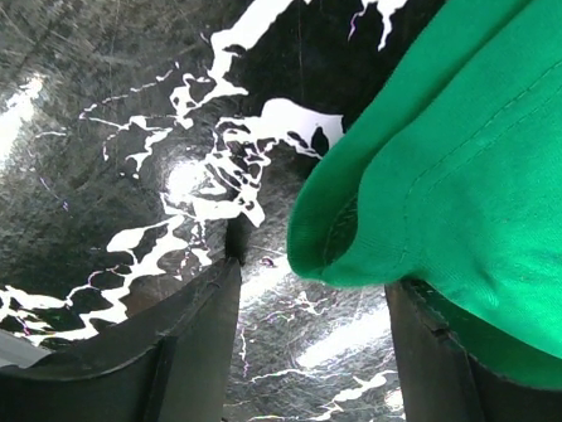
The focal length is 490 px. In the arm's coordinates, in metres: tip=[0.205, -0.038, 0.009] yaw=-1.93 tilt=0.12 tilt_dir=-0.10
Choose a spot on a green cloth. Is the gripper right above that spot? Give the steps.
Green cloth: at (528, 170)
Going straight down, the gripper lands at: (313, 276)
Error right in the image: about 0.053 m
Error up in the image: about 0.042 m
Image right, in the arm's axes = (cos(yaw), sin(yaw)) = (cos(-1.93), sin(-1.93)) = (-0.352, -0.936)
Image up, in the arm's axes = (-sin(yaw), cos(yaw)) = (0.936, -0.352)
Move = error right * image right + error up * image up = 0.053 * (-0.352, -0.936) + 0.042 * (0.936, -0.352) = (0.021, -0.064) m
New position = tip + move = (0.205, -0.038) + (0.021, -0.064) = (0.226, -0.102) m
Length of the move = sqrt(0.021^2 + (-0.064)^2) = 0.067 m
Lined up (within 0.02 m)? 0.067 >= 0.02, so no
